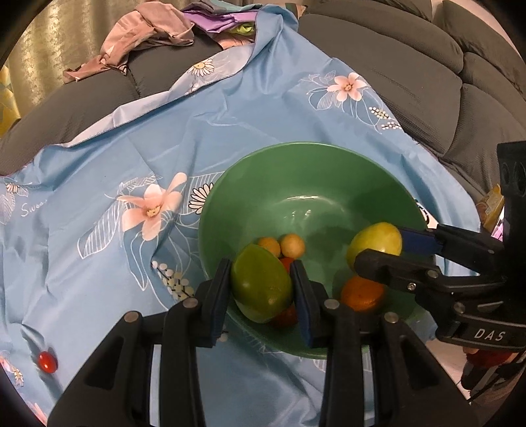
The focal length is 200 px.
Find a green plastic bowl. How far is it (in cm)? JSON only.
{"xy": [322, 193], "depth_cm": 24.3}
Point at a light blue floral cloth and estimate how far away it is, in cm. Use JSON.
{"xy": [99, 220], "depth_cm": 19.3}
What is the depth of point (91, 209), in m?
0.23
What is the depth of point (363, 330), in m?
0.06
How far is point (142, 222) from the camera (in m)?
0.20
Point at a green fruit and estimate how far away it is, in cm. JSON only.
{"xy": [262, 285], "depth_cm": 9.5}
